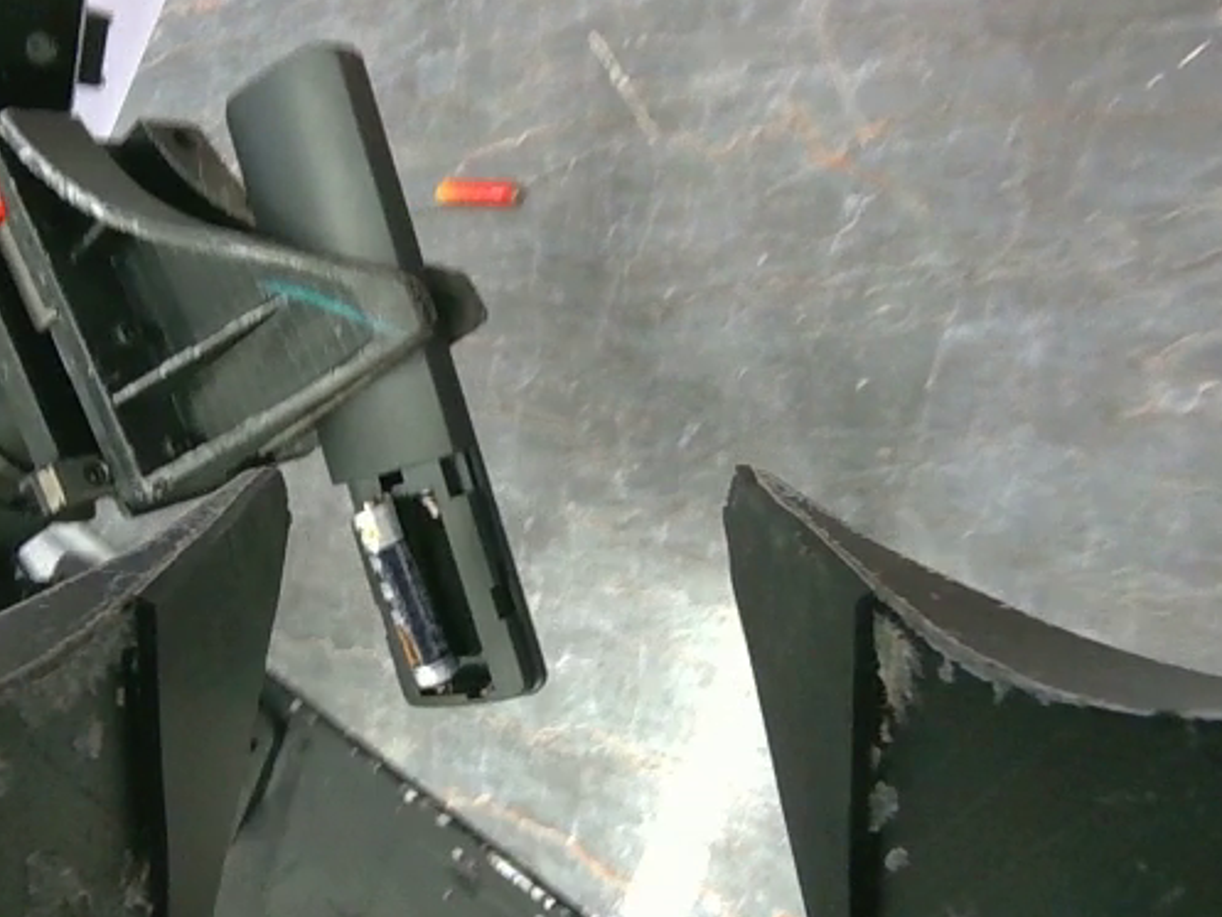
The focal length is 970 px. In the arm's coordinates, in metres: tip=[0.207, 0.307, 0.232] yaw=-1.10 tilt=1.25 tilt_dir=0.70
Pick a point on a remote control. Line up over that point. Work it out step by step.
Remote control: pixel (320, 153)
Going straight down, the gripper lands at: (859, 585)
Gap right in the image ≈ -0.053 m
Gap up in the image ≈ 0.081 m
Image right, in the arm's axes = (cos(yaw), sin(yaw)) = (cos(-1.10), sin(-1.10)) = (0.454, -0.891)
Image up, in the arm's axes = (-sin(yaw), cos(yaw)) = (0.891, 0.454)
Move = gap right · image right + gap up · image up = -0.053 · (0.454, -0.891) + 0.081 · (0.891, 0.454) = (0.048, 0.084) m
Goal = tip + move = (0.207, 0.307) + (0.048, 0.084) = (0.255, 0.391) m
Length of the move = √(0.048² + 0.084²) = 0.097 m
Already lined up (within 0.02 m)? 0.097 ≥ 0.02, so no
